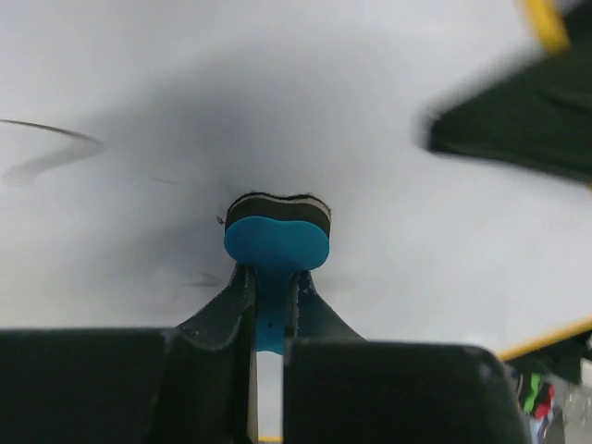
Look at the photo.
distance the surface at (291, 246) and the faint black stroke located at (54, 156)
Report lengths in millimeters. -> 75 millimeters
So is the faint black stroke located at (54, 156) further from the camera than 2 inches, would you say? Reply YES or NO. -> YES
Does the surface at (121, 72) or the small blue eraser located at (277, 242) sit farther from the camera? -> the small blue eraser located at (277, 242)
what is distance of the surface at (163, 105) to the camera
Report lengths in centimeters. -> 9.9 centimeters
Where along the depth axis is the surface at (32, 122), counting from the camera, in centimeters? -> 9.3 centimeters
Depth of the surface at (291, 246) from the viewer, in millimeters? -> 124 millimeters
